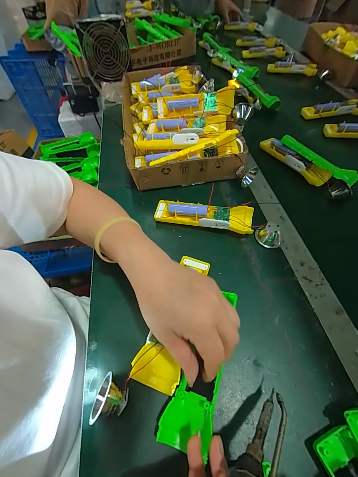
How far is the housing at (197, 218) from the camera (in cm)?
36.0
